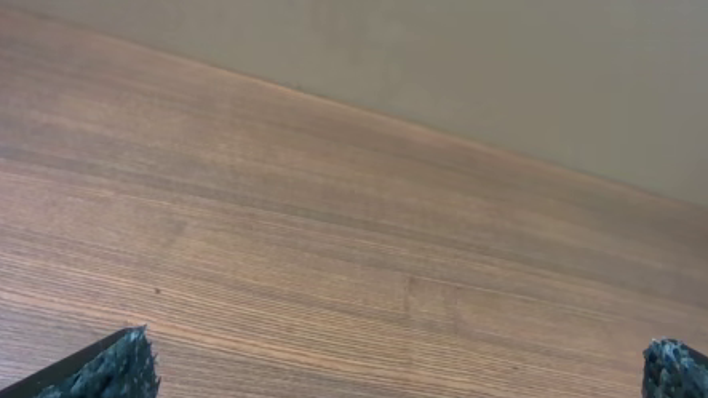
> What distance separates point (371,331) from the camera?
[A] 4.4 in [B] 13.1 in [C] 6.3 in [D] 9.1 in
[B]
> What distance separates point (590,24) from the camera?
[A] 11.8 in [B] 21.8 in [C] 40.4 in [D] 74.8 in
[B]
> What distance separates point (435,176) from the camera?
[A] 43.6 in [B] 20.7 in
[B]
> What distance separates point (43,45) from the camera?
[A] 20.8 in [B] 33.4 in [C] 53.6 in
[A]
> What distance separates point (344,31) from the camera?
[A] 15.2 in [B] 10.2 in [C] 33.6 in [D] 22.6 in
[D]
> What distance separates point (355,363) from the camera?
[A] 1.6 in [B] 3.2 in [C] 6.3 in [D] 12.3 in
[D]
